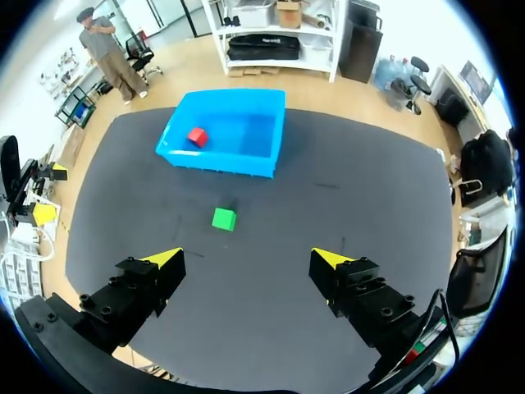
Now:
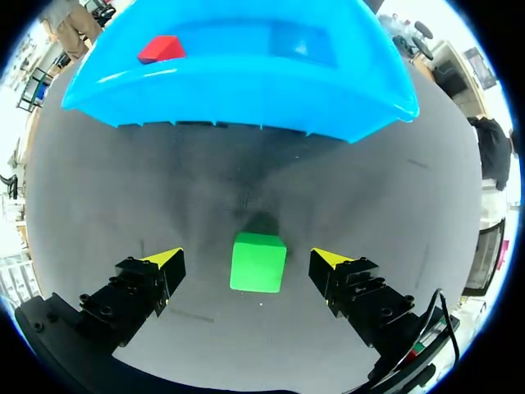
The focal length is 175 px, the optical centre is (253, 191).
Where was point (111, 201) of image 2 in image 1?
[169, 198]
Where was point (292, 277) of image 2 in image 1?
[241, 234]
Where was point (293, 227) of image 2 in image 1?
[243, 212]
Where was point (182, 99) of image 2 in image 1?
[206, 162]
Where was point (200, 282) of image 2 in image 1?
[203, 233]
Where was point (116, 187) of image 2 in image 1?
[173, 192]
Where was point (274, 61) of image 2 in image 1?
[227, 155]
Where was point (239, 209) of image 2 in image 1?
[223, 203]
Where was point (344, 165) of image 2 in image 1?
[269, 188]
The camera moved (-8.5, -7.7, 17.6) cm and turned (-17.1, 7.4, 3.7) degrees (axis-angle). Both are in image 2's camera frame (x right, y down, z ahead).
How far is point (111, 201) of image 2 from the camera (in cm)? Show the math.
In image 1: (169, 198)
Lens distortion: too large to triangulate
Estimated depth: about 12.0 cm
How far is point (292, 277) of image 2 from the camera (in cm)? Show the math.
In image 1: (241, 234)
Lens distortion: too large to triangulate
Estimated depth: about 11.7 cm
